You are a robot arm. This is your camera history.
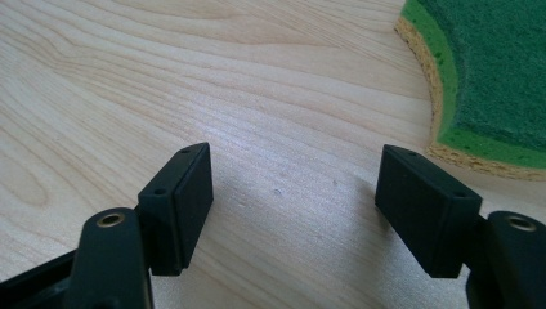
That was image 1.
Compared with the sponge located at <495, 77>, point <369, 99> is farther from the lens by 0.03 metres.
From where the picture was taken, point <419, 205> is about 0.07 metres away.
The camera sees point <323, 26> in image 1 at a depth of 0.16 metres.
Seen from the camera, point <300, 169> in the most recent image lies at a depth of 0.11 metres.
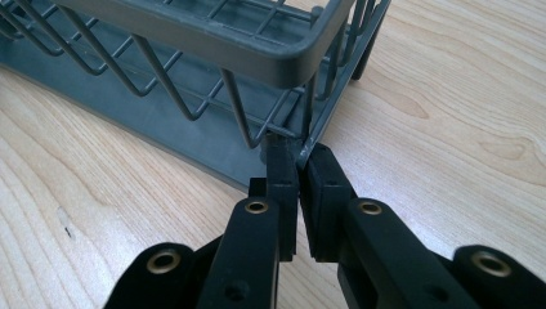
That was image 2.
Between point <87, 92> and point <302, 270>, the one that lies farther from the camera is point <87, 92>.
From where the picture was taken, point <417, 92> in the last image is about 0.17 metres away.
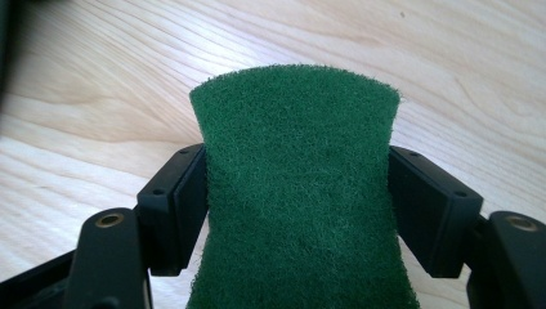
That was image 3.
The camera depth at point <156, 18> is 0.16 metres.
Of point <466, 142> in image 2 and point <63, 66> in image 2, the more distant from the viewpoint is point <63, 66> in image 2.
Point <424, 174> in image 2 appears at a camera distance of 0.14 metres.
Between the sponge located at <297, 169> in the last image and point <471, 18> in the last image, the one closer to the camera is the sponge located at <297, 169> in the last image.
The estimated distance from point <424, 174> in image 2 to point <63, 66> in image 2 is 0.22 metres.
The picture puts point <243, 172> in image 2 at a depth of 0.13 metres.
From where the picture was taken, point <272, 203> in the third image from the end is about 0.11 metres away.
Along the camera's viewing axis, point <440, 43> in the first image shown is 0.13 metres out.
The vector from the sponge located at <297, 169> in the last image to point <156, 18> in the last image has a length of 0.13 metres.
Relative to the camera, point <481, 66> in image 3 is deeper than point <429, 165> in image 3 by 0.07 metres.
